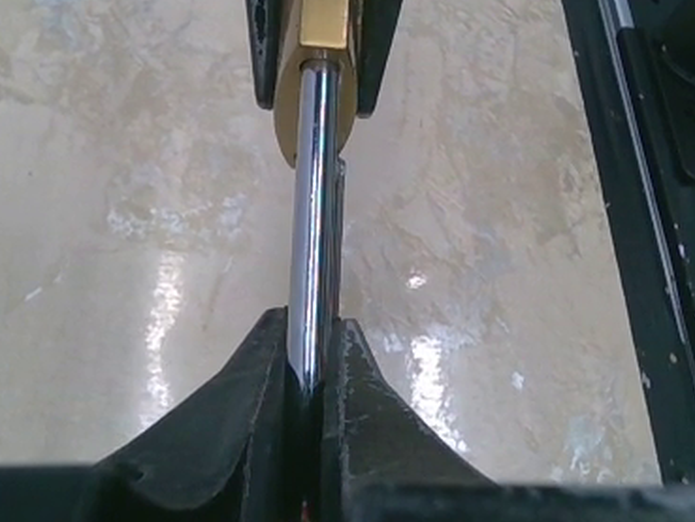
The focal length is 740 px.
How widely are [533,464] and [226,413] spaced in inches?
12.35

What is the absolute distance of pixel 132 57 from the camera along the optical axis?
0.443 metres

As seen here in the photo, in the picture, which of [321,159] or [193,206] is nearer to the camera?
[321,159]

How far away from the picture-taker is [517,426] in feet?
1.256

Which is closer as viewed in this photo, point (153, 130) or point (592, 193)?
point (153, 130)

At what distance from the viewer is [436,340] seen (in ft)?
1.301

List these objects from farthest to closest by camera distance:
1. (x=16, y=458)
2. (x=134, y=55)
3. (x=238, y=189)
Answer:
(x=134, y=55) > (x=238, y=189) > (x=16, y=458)

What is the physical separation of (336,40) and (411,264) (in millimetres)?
288

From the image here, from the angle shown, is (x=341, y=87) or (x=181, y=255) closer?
(x=341, y=87)

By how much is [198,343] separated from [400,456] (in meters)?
0.307

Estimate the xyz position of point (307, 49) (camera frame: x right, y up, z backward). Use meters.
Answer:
(-0.007, 0.038, -0.131)

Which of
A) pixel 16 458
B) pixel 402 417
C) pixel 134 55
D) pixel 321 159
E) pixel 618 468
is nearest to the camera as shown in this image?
pixel 402 417

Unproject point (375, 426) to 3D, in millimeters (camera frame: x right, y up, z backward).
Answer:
(3, -20, -90)

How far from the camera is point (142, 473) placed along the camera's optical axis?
74 mm

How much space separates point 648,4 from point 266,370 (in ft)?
1.654

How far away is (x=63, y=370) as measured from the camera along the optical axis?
36.1 centimetres

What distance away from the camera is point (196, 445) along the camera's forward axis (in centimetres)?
8.4

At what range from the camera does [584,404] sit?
1.290 feet

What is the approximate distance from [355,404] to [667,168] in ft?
1.390

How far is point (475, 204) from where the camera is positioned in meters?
0.436

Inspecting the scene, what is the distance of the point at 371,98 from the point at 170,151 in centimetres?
26.8

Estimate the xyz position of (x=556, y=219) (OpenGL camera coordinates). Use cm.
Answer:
(12.6, 2.5, -44.0)

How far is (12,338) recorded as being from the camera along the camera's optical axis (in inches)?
14.31
